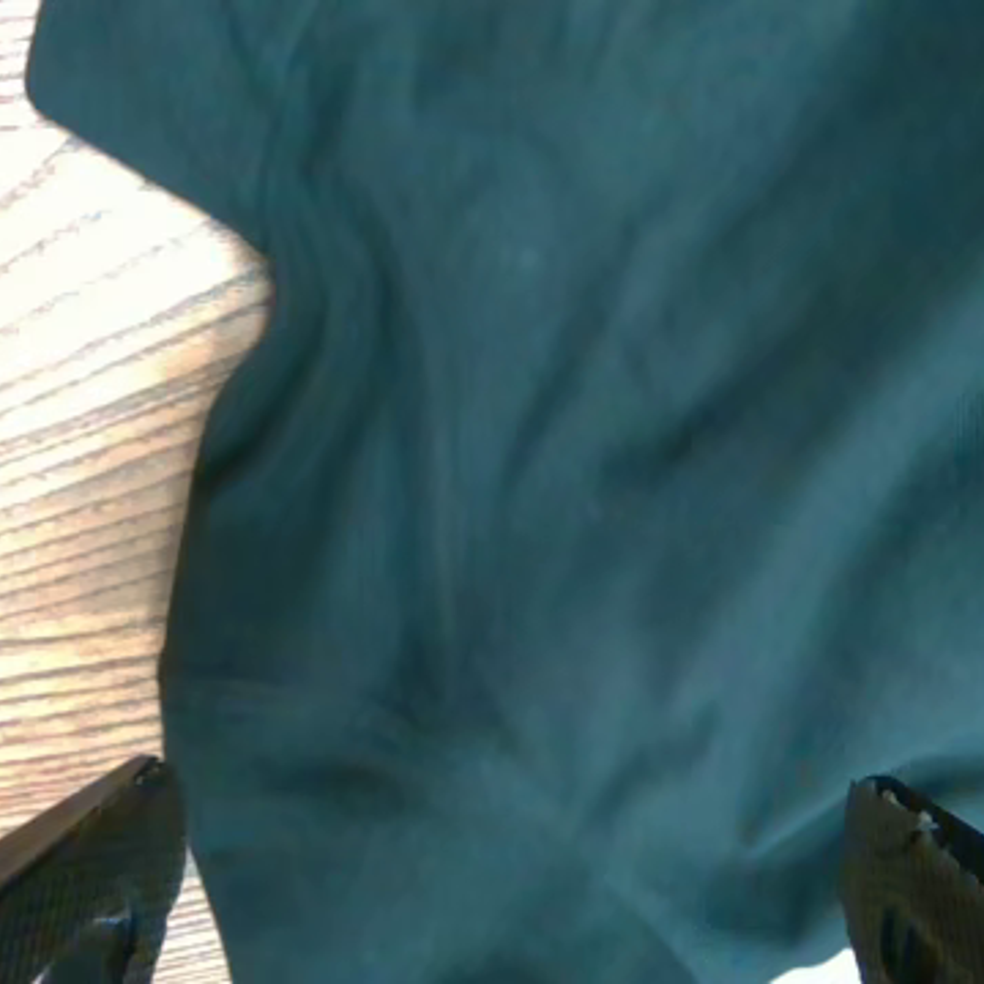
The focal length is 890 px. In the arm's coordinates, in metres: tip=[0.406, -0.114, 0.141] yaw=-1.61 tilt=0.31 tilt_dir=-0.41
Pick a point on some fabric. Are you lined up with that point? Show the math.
Fabric: at (799, 441)
Where the gripper would land: (452, 528)
Error right in the image ≈ 0.096 m
Error up in the image ≈ 0.024 m
Image right, in the arm's axes = (cos(yaw), sin(yaw)) = (cos(-1.61), sin(-1.61)) = (-0.039, -0.999)
Image up, in the arm's axes = (-sin(yaw), cos(yaw)) = (0.999, -0.039)
Move = error right × image right + error up × image up = 0.096 × (-0.039, -0.999) + 0.024 × (0.999, -0.039) = (0.020, -0.097) m
Goal = tip + move = (0.406, -0.114) + (0.020, -0.097) = (0.426, -0.211) m
Length of the move = √(0.020² + (-0.097)²) = 0.099 m
Lined up (within 0.02 m)? 0.099 ≥ 0.02, so no
